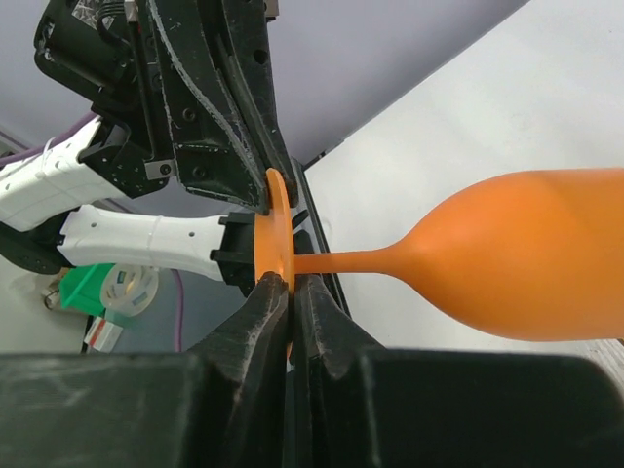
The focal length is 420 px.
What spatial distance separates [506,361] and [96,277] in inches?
37.21

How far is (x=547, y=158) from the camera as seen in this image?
45.9 centimetres

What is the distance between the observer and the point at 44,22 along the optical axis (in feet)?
0.799

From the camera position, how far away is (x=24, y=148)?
636 millimetres

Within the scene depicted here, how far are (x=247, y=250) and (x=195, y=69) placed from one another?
293mm

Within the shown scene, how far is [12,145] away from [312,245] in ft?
1.588

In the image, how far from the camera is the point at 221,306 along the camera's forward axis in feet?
2.209

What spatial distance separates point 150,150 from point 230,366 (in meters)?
0.283

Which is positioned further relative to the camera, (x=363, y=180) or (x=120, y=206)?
(x=120, y=206)

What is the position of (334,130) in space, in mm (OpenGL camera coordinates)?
(40, 186, -754)

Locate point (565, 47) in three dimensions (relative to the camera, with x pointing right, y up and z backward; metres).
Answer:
(0.312, 0.230, -0.521)

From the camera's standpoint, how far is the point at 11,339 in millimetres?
2106

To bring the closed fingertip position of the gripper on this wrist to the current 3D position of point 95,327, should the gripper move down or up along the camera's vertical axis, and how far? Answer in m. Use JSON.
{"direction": "down", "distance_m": 0.172}

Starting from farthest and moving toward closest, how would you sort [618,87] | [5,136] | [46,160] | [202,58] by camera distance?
[5,136], [618,87], [46,160], [202,58]

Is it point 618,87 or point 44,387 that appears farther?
point 618,87

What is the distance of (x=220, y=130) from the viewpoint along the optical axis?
20.1 cm

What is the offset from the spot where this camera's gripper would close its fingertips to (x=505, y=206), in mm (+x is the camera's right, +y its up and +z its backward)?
(83, 28, -17)

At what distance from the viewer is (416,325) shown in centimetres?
45.3

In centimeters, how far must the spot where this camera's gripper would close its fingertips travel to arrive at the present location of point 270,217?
3.3

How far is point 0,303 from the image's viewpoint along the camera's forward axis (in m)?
2.188

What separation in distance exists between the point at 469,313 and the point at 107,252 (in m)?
0.431

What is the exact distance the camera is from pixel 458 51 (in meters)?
0.696

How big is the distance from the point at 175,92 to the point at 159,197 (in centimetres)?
57.3

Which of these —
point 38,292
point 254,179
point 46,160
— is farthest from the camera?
point 38,292

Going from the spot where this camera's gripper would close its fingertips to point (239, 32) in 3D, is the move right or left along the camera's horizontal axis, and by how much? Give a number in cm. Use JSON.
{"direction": "left", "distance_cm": 2.8}

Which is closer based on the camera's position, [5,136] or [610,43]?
[610,43]

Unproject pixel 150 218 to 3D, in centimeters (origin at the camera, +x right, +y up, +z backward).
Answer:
(-19.1, 1.8, -49.0)
